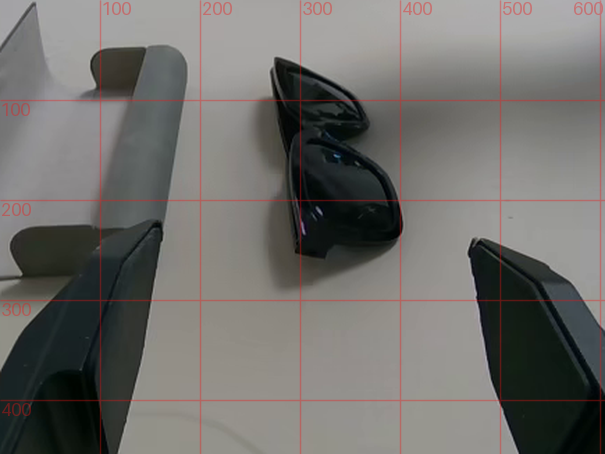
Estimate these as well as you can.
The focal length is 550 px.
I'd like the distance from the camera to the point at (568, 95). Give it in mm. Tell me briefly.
Close to 335 mm.

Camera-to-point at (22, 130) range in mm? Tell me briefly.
285 mm.

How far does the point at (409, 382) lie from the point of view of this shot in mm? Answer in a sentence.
The point at (409, 382) sits about 202 mm away.

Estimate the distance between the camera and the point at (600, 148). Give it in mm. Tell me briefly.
Looks like 299 mm.

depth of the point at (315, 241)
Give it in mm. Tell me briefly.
Roughly 225 mm from the viewpoint.

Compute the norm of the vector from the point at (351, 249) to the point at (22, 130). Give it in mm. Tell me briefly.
roughly 187 mm

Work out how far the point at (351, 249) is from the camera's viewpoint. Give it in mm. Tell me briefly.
About 246 mm.

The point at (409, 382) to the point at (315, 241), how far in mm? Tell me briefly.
Around 65 mm, point to point.

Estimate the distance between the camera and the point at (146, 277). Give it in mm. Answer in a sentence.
The depth is 114 mm.

